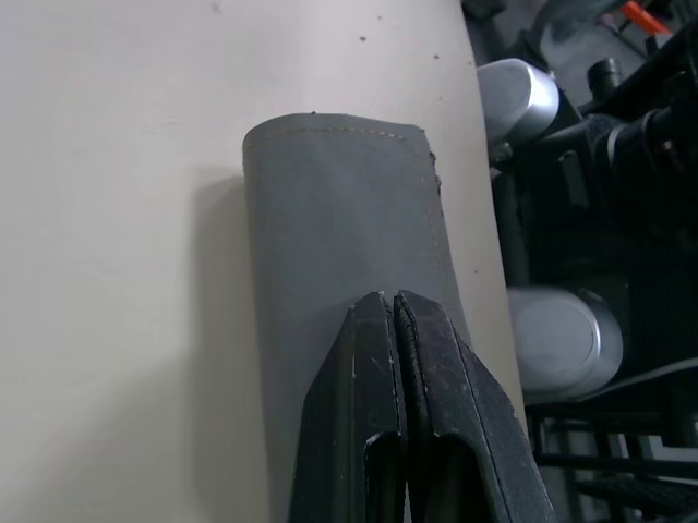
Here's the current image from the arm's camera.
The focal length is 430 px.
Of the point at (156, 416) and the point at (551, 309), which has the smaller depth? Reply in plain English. The point at (156, 416), I think.
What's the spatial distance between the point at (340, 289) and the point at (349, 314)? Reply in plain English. approx 1.9 centimetres
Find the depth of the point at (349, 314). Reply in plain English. About 8.4 centimetres from the camera.
